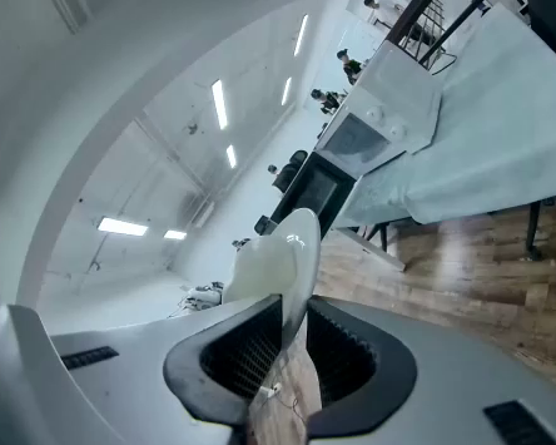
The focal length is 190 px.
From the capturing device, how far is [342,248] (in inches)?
89.61

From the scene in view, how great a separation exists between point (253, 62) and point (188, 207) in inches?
157.70

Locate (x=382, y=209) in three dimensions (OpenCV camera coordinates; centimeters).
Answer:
(31.9, -3.3, 52.1)

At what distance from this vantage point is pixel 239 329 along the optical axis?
0.078 m

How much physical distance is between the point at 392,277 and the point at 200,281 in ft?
17.914

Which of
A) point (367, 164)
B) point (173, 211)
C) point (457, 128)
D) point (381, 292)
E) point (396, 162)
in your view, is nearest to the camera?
point (457, 128)

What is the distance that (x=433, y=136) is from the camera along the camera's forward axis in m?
0.353

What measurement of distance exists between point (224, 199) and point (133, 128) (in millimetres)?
3428

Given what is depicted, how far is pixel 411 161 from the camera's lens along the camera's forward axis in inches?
16.55

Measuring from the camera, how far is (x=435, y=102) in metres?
0.352

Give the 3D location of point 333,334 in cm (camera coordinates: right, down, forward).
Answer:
(2.5, 5.4, 8.2)

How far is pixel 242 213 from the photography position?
5.465 meters

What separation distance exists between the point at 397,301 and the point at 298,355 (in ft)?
4.403

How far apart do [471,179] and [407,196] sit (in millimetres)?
168

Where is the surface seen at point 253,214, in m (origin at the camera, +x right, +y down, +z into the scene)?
(-0.706, -0.210, 5.413)

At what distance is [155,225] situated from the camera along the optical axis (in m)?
4.199

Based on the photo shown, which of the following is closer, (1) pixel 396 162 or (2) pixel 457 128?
(2) pixel 457 128

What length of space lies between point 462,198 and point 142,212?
4597 millimetres

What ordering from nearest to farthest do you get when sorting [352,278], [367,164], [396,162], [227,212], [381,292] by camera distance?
[396,162] < [367,164] < [381,292] < [352,278] < [227,212]

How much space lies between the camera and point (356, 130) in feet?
1.708

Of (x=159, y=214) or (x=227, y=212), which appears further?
(x=227, y=212)

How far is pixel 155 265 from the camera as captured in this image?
504.0cm

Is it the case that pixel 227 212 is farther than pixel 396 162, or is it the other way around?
pixel 227 212
